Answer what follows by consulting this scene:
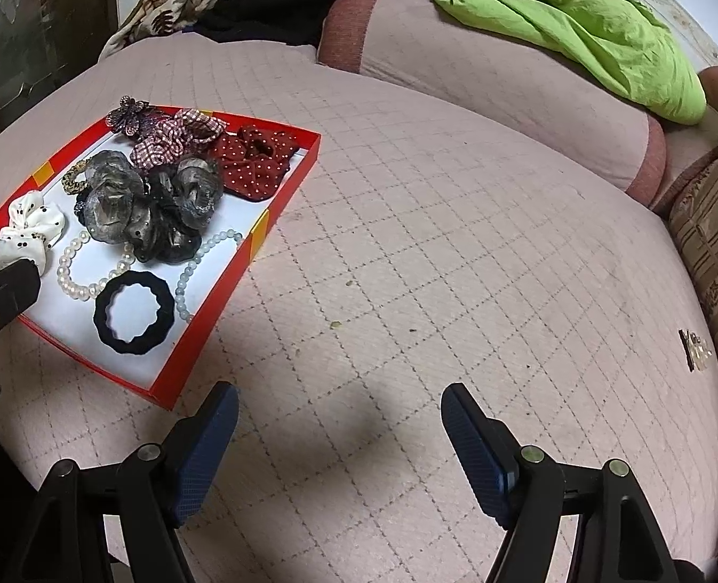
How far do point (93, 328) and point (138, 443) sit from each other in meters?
0.08

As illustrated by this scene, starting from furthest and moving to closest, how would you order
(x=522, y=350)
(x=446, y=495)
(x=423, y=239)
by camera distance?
(x=423, y=239) → (x=522, y=350) → (x=446, y=495)

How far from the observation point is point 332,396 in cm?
17.6

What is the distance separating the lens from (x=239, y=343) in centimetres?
18.2

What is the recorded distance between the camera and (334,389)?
17.9cm

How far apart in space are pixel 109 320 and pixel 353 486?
174 mm

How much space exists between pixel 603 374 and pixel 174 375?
1.074ft

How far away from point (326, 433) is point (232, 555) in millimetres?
87

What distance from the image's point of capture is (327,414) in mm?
169

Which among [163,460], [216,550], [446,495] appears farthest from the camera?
[446,495]

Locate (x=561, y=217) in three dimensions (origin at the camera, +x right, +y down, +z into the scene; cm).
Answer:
(25.9, -9.5, 35.2)

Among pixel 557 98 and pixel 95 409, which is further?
pixel 557 98

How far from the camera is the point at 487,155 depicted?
0.39 metres

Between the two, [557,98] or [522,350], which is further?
[557,98]

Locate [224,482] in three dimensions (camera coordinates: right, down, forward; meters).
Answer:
(-0.067, 0.098, 0.137)

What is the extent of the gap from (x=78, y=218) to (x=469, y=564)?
376 mm

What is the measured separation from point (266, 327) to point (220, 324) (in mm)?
29

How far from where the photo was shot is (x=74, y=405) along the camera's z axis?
132mm

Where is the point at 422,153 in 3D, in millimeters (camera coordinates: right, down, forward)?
(76, -160, 355)

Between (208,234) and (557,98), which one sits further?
(557,98)

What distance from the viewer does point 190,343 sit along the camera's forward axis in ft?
0.51

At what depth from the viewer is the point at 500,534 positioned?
14.4 cm

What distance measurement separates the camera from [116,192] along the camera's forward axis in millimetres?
153
